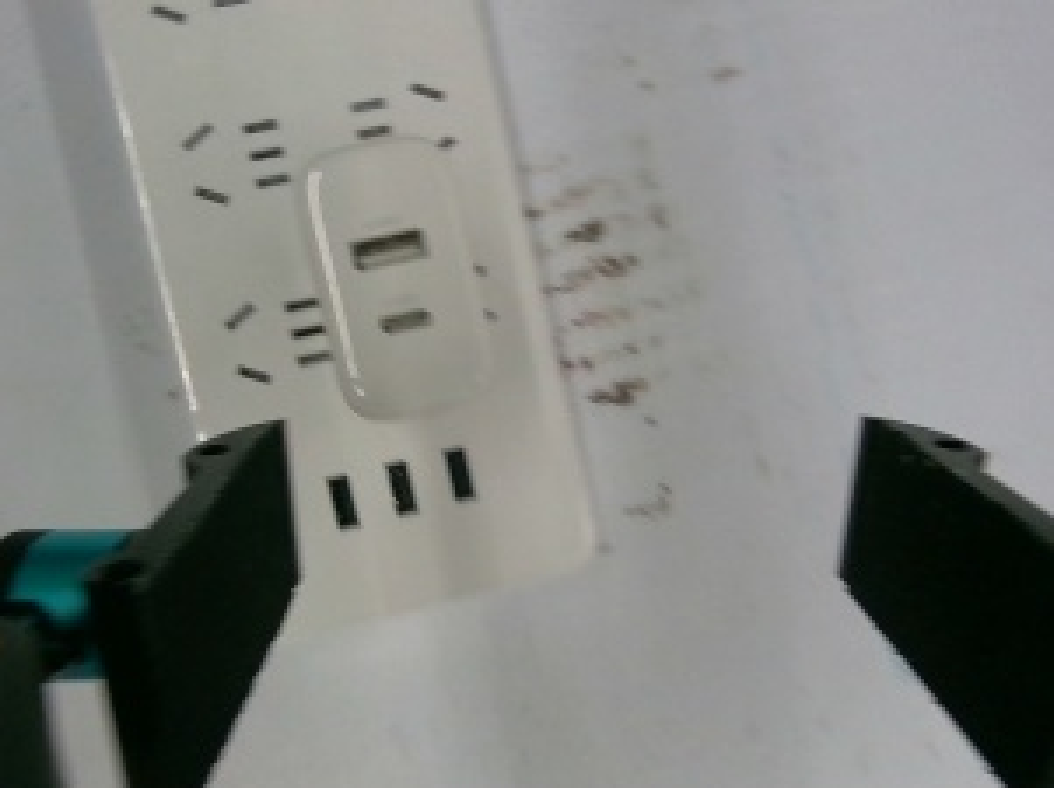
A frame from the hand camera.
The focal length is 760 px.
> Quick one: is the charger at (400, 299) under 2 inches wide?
yes
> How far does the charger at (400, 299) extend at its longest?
2.5 inches
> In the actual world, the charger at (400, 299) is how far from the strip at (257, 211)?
1.5 inches
